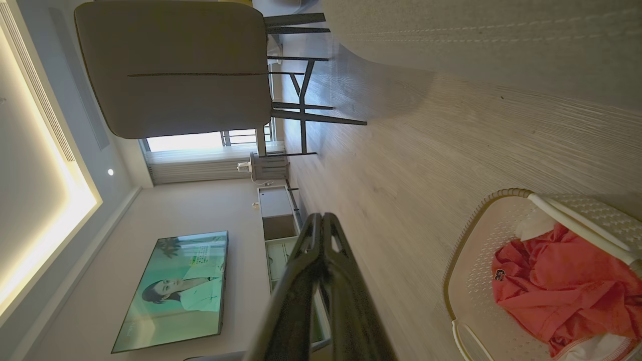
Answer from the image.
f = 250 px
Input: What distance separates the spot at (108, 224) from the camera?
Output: 3.00 m.
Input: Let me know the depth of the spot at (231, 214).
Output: 3.22 m.
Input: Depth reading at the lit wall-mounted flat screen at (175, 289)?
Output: 2.13 m.
